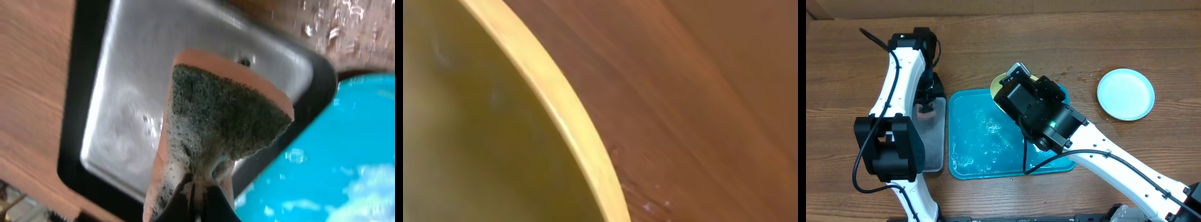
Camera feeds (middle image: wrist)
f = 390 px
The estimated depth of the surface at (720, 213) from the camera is 0.530 m.
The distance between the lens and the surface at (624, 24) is 0.486 m.
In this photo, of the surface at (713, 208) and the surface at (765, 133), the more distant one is the surface at (765, 133).
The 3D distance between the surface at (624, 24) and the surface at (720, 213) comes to 0.293 m.
